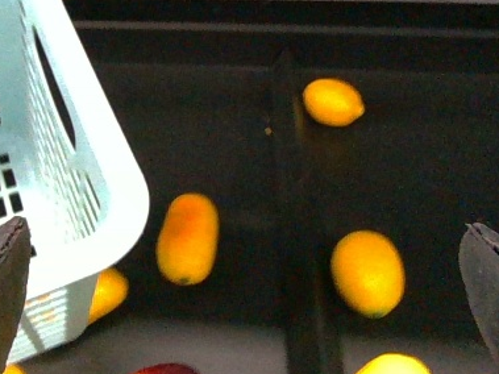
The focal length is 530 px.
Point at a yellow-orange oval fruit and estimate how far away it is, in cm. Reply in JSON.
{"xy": [188, 240], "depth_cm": 52.2}
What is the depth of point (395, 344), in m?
0.47
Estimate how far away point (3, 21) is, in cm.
41.9
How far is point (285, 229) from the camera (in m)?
0.56
